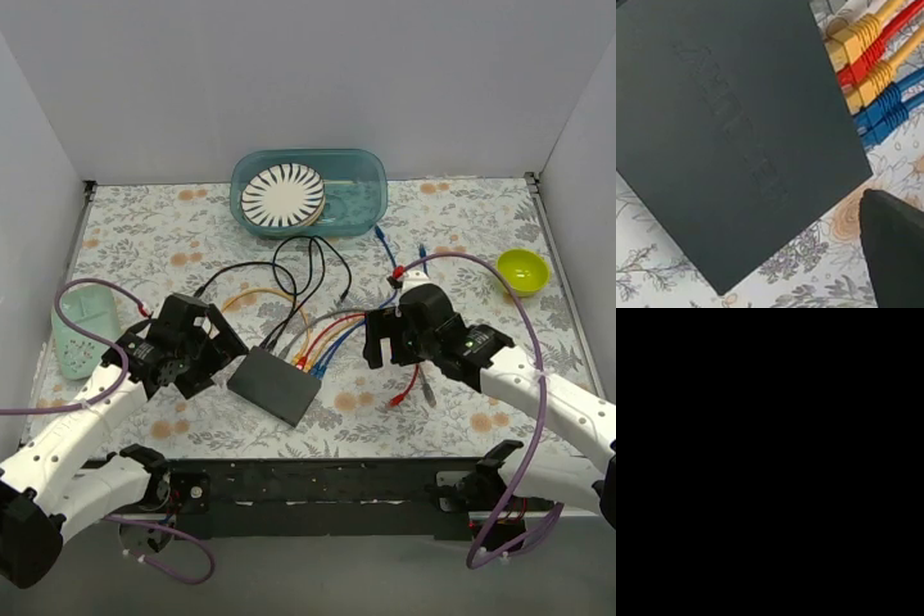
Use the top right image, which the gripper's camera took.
For this image, determine the depth of the spot at column 843, row 121. Tell me briefly.
Answer: 28.3 cm or so.
Is the switch at column 701, row 85 farther from the camera than the spot at column 624, row 232, or is it the other way around? Tell me briefly.
Answer: The spot at column 624, row 232.
camera distance: the spot at column 655, row 276 less than the spot at column 756, row 8? Return a boolean.
Answer: False
Where along the depth axis is the spot at column 644, row 75, counting from the camera? Tell me briefly.
Answer: Somewhere near 21.0 cm.
Which of the spot at column 725, row 135 or the spot at column 834, row 238 is the shorter distance from the camera? Tell me briefly.
Answer: The closer one is the spot at column 725, row 135.
